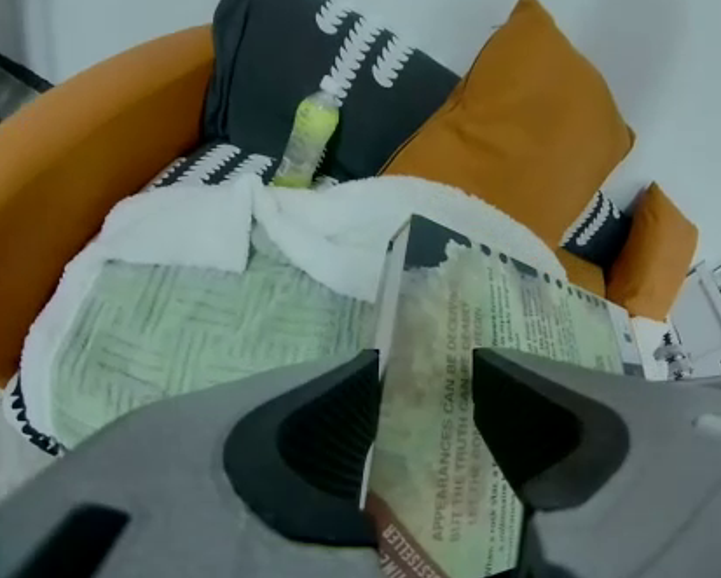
Judging by depth only, is point (423, 185) nearer to the viewer than point (653, 194)? Format: JSON
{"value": true}
Camera-to-point (280, 49) range in millimetres? Format: JSON
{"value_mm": 334}
how far away is point (460, 412) from the camera in this shot
Measure in millimetres. Format: JSON
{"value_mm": 105}
